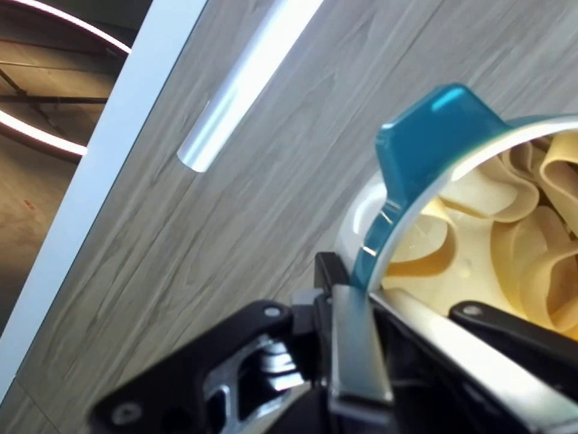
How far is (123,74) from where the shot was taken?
2.781 ft

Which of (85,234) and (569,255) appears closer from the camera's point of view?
(569,255)

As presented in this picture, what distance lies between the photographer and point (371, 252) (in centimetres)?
13.2

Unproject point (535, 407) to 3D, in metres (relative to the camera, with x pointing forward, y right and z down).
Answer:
(0.076, 0.041, 0.032)

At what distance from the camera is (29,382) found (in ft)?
3.92

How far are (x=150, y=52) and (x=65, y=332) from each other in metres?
0.72

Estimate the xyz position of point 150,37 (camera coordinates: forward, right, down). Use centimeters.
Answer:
(80.8, -25.8, -33.3)

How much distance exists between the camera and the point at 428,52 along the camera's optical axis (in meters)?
0.64

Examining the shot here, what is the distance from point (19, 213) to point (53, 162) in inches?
22.48

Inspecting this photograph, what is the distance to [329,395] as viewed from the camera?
3.11 inches

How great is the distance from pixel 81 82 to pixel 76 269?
3728mm

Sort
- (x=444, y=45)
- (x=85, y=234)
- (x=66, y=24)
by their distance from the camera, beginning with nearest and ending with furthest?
(x=444, y=45) → (x=85, y=234) → (x=66, y=24)

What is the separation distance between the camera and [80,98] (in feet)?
13.00

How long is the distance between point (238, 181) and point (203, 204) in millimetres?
91

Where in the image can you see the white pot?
(362, 211)

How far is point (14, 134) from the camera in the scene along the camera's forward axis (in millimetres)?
2748

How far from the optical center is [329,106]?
27.77 inches

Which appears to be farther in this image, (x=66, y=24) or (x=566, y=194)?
(x=66, y=24)
